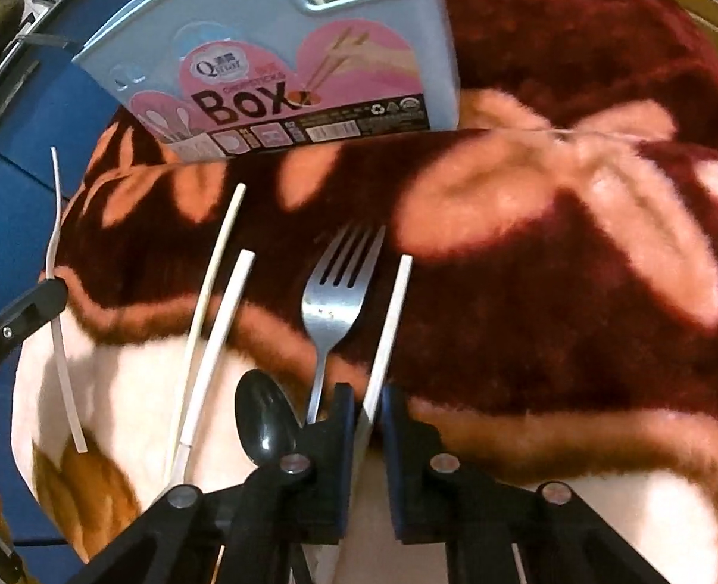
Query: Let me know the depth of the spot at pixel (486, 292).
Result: The depth of the spot at pixel (486, 292) is 0.121 m.
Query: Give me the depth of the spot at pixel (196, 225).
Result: From where the picture was taken, the spot at pixel (196, 225) is about 0.184 m away.
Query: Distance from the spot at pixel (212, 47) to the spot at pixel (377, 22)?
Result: The 3D distance between the spot at pixel (377, 22) and the spot at pixel (212, 47) comes to 0.070 m.
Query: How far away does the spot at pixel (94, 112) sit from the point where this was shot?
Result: Seen from the camera, the spot at pixel (94, 112) lies at a depth of 0.477 m.
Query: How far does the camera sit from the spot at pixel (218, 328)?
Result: The distance from the camera to the spot at pixel (218, 328) is 0.147 m.
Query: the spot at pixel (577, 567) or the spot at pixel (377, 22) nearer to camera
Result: Of the spot at pixel (577, 567) and the spot at pixel (377, 22), the shallower in depth is the spot at pixel (577, 567).
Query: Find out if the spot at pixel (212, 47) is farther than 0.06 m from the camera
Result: yes
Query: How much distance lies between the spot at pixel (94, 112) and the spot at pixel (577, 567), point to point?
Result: The real-world distance between the spot at pixel (94, 112) and the spot at pixel (577, 567) is approximately 0.778 m.
